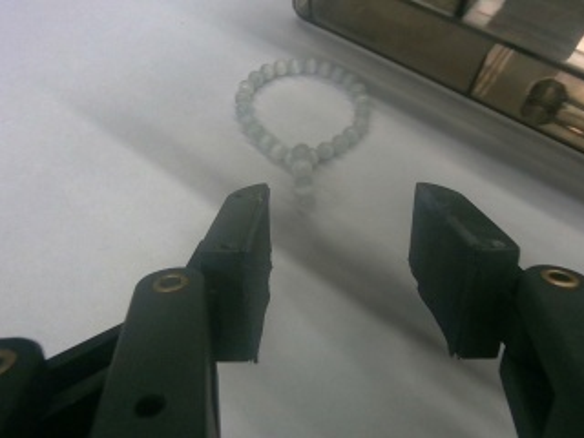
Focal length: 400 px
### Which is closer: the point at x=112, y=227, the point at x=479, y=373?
point at x=479, y=373

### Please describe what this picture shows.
The picture shows the two dark jaws of an open gripper above a white surface, on which lie a loop of pale beads and, at the upper right, part of a translucent, brownish container.

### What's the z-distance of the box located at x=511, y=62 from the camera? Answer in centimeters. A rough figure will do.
12

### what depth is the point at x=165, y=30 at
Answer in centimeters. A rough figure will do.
17

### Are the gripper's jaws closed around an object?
No, they are open and empty.

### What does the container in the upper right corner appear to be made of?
It appears to be made of translucent, brownish plastic.

